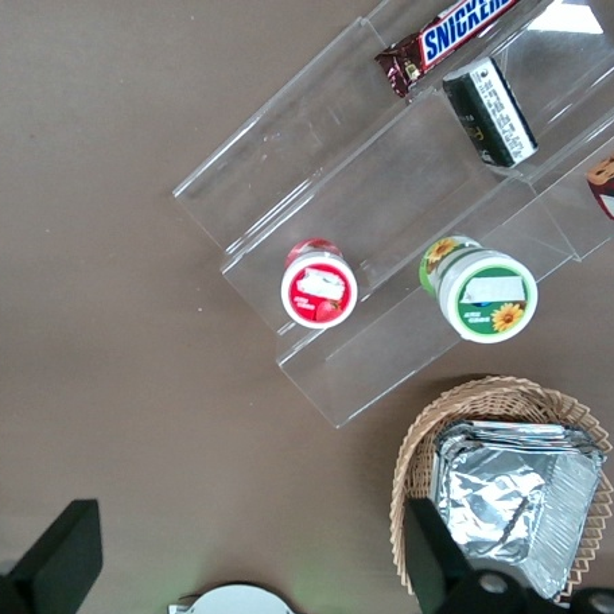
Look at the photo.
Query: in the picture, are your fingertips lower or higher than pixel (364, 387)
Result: In the picture, the fingertips appear lower than pixel (364, 387).
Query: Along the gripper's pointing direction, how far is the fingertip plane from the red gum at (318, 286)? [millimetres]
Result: About 222 millimetres along the axis.
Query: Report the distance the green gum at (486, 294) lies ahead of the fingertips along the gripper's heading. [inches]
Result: Around 6.3 inches forward.
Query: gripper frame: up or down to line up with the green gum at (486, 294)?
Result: Shift up.
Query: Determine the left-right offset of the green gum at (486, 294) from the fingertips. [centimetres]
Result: Estimate: 12.6 centimetres right.
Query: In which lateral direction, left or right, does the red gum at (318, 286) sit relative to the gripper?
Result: Right.
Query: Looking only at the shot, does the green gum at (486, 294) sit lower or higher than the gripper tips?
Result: The green gum at (486, 294) is higher in the shot.
